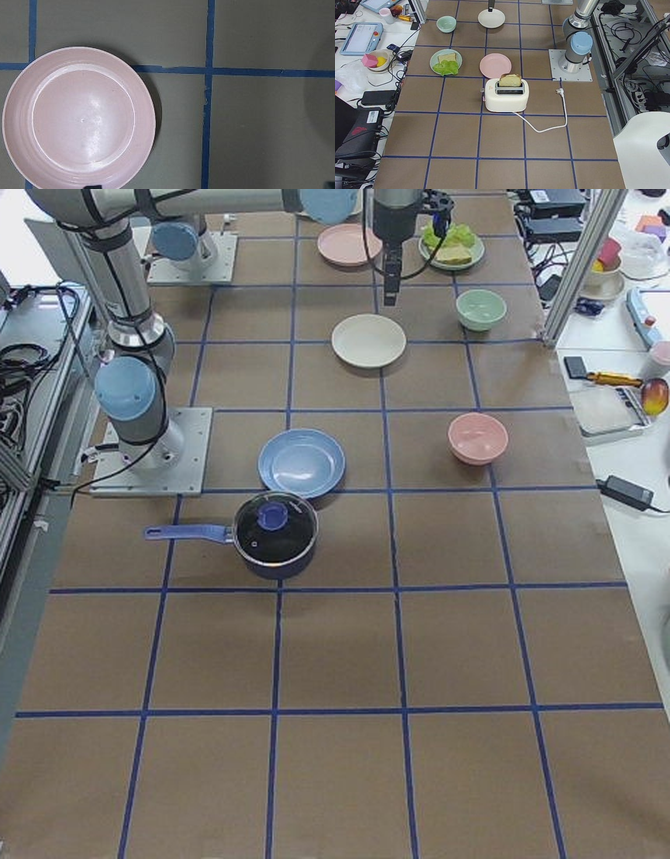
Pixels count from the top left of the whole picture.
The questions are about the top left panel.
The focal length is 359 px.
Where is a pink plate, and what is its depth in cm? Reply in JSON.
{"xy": [79, 121], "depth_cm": 49.2}
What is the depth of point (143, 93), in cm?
48.5
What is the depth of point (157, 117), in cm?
49.5
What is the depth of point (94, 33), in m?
0.492
